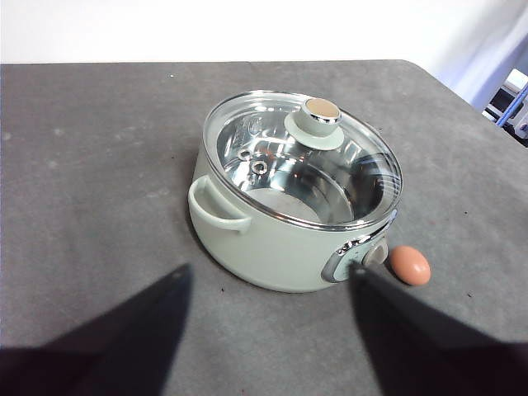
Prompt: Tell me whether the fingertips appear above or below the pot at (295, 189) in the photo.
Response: Below

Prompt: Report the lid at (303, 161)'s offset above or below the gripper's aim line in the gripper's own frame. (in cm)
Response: down by 6.1

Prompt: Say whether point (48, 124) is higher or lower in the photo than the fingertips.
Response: Higher

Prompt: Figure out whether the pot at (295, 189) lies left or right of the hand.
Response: right

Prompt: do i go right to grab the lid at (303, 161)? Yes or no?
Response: Yes

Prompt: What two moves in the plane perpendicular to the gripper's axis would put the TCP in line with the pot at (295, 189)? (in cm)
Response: right by 3.7, then down by 10.6

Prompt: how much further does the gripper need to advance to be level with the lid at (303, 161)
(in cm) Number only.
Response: 38.6

